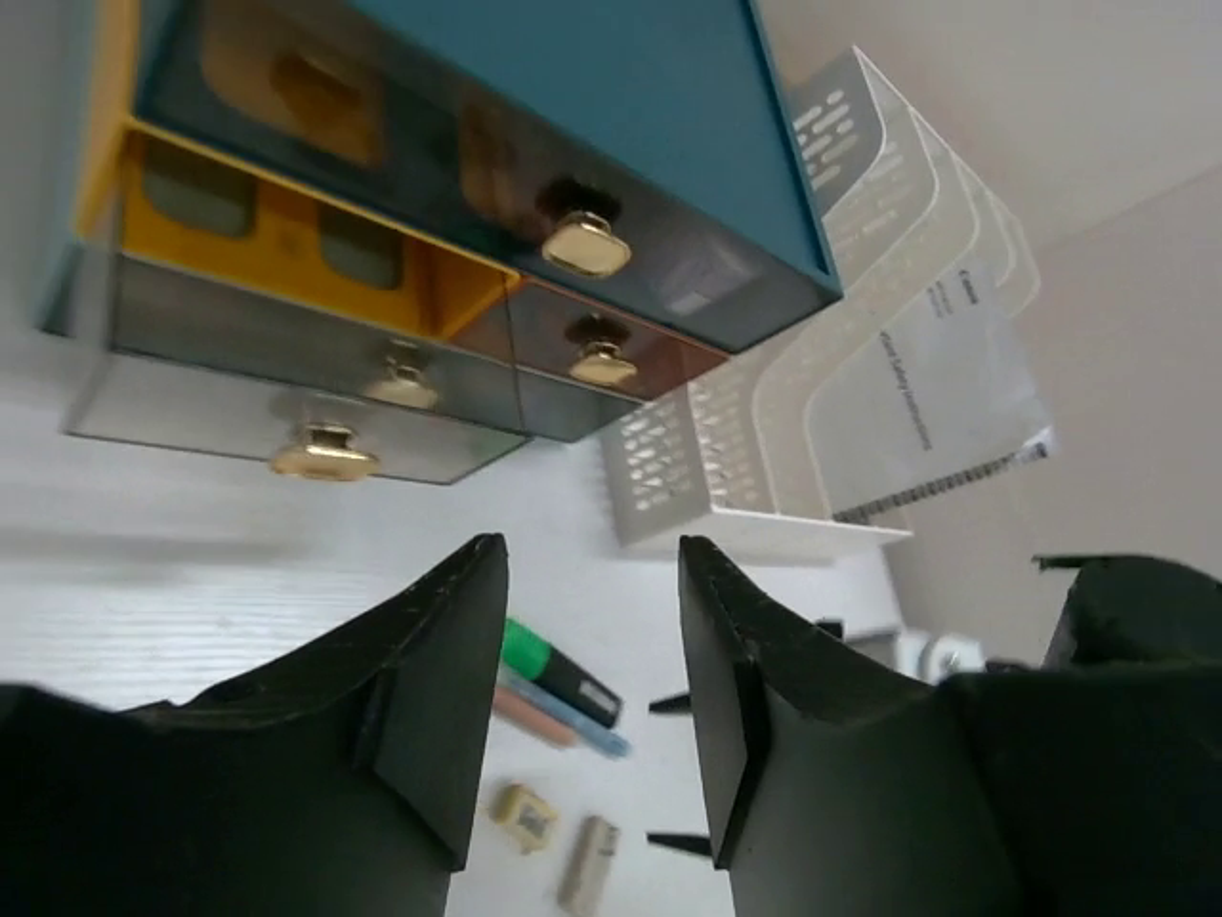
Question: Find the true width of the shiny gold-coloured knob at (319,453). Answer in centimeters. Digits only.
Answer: 3.0

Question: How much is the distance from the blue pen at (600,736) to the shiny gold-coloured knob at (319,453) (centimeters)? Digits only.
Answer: 28.8

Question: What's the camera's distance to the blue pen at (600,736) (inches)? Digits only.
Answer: 18.8

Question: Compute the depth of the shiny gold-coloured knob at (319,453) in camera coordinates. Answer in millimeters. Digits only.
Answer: 270

